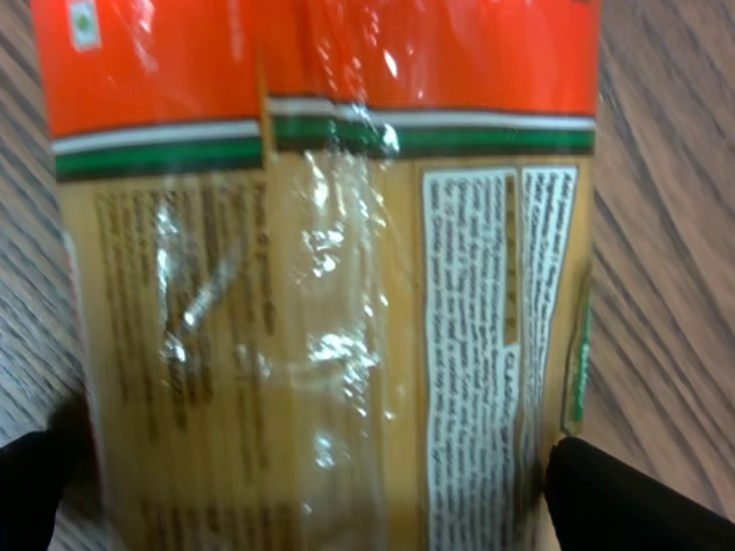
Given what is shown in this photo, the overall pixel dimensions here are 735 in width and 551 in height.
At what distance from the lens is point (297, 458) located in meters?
0.069

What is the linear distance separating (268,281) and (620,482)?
58mm

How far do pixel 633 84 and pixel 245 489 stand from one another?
104mm

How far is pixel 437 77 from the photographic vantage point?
0.215 ft

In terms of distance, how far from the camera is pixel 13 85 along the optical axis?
0.266 ft

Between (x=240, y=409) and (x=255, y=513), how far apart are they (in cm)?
1.6

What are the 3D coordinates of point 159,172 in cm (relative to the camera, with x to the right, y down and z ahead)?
(-2.6, -1.3, 6.2)

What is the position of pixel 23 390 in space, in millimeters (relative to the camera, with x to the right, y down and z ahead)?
(-63, 21, 89)

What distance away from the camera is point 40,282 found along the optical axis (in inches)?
3.41

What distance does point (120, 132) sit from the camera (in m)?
0.062

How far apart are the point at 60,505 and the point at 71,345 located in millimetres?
32

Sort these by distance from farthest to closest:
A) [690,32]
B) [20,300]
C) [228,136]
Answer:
[690,32] > [20,300] > [228,136]

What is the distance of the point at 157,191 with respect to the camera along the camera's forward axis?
0.204 feet

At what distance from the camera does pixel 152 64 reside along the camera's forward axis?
6.0 centimetres

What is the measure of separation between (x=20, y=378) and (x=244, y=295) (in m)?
0.057

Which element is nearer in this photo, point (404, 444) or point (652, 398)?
point (404, 444)

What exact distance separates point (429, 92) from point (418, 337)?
32 millimetres

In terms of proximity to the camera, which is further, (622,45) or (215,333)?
(622,45)

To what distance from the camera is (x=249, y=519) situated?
0.070 m

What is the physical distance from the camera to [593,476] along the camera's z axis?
83 millimetres

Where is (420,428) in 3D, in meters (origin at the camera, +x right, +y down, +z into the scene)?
(0.007, 0.021, 0.074)

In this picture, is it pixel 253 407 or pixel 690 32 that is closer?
pixel 253 407

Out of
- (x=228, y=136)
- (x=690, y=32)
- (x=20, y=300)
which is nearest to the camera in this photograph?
(x=228, y=136)
